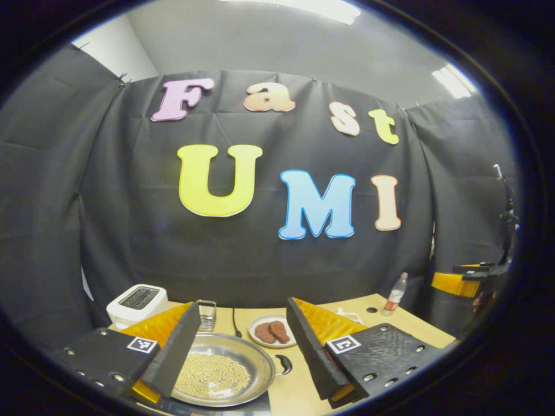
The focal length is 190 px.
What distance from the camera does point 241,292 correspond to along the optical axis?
0.703m

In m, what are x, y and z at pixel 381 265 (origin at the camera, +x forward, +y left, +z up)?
(0.853, -0.583, -0.342)

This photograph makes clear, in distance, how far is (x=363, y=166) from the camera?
831 mm

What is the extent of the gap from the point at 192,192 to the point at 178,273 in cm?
38.5

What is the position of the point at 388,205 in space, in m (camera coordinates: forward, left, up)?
(0.861, -0.601, 0.019)

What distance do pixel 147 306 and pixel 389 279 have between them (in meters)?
1.158

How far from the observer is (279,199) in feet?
2.413

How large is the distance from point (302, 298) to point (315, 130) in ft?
2.885

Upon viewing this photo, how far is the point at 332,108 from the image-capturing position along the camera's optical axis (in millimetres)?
808

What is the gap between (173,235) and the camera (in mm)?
637

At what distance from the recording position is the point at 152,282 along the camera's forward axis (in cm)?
60.3

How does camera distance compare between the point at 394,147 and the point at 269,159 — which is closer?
the point at 269,159

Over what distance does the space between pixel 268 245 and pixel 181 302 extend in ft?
1.614

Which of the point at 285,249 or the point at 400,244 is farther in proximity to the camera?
the point at 400,244

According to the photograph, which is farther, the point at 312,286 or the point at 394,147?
the point at 394,147

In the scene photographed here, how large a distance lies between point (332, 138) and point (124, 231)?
1.050 m

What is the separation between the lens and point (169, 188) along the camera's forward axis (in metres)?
0.634

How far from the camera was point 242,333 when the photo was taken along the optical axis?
510mm

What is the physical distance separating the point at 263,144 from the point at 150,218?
23.08 inches

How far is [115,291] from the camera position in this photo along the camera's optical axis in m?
0.536

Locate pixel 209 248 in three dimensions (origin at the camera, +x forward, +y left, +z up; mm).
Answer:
(673, 263, -180)
